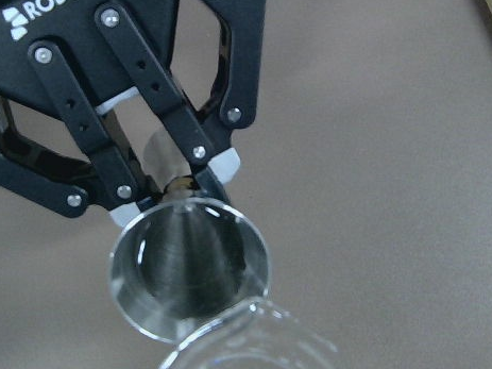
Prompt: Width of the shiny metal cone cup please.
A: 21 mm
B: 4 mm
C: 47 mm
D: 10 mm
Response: C

